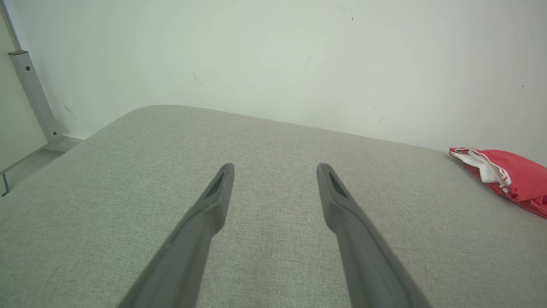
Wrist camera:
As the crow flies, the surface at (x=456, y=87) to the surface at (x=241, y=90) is 614 millimeters.
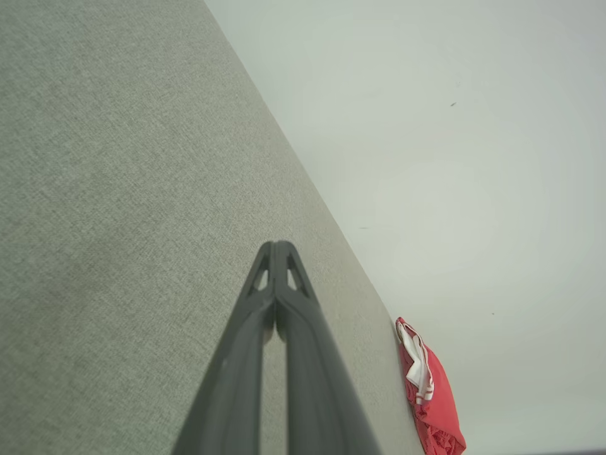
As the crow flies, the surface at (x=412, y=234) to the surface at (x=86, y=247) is 655 millimeters.
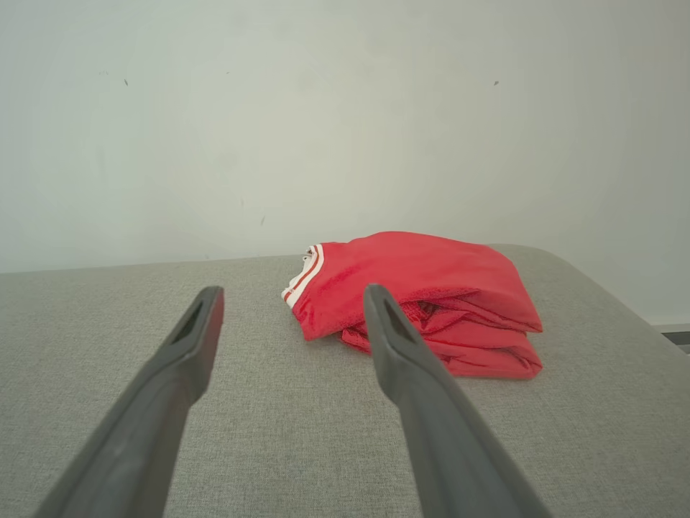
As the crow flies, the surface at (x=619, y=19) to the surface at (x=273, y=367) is 661 millimeters.
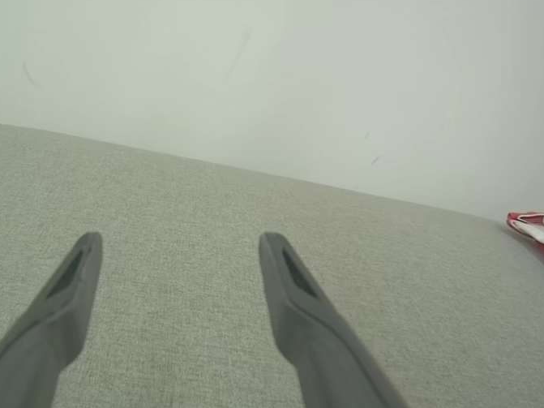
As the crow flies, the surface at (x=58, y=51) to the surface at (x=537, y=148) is 764 millimeters.
